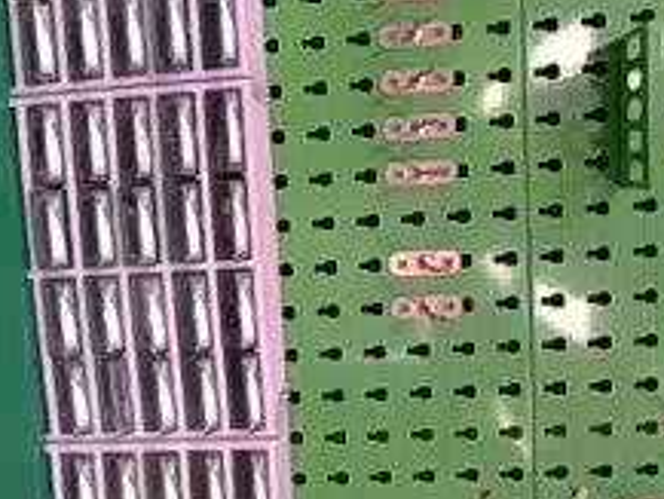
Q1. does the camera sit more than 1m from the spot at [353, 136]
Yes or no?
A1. No.

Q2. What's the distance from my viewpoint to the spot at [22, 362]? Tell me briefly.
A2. About 0.591m.

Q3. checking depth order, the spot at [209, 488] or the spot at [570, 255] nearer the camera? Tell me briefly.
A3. It looks like the spot at [209, 488] is nearer.

